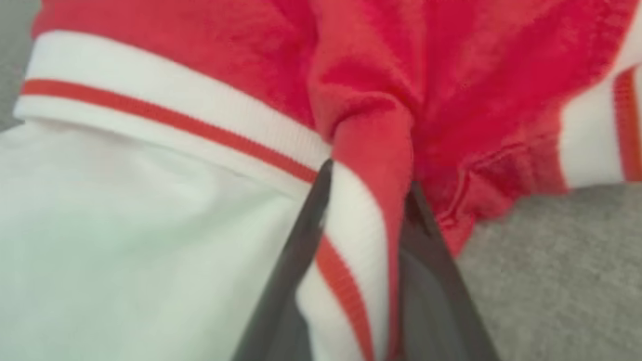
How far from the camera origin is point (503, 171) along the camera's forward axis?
8.8 centimetres

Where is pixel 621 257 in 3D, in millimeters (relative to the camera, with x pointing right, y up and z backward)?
(54, -14, -80)

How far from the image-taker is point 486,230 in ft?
0.297

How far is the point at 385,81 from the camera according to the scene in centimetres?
9.0

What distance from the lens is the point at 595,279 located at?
0.260ft

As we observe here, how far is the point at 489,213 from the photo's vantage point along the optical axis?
0.298 feet

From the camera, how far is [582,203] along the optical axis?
0.289ft

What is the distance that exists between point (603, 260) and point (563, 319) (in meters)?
0.014

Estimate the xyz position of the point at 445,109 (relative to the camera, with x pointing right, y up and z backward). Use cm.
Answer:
(2.6, 1.5, -9.2)

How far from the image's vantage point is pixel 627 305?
0.252 feet

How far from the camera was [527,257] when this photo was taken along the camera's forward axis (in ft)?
0.279

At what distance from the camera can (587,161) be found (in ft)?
0.269

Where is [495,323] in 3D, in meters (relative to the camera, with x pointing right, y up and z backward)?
(0.031, -0.025, -0.081)
